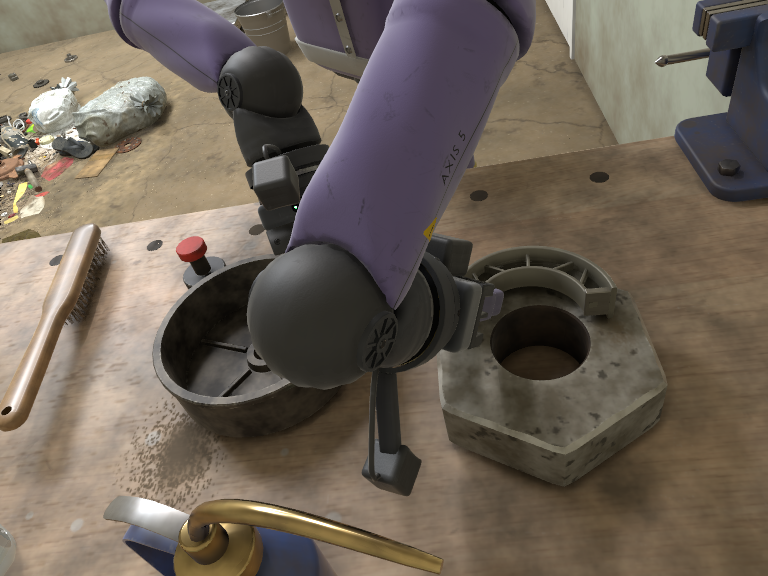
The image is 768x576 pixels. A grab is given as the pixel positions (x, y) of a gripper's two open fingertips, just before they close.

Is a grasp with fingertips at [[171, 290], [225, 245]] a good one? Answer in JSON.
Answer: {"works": true}

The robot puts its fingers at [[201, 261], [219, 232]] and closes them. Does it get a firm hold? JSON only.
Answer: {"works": false, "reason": "finger_hits_object"}

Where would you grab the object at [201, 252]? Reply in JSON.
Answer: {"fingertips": [[179, 280], [225, 257]]}

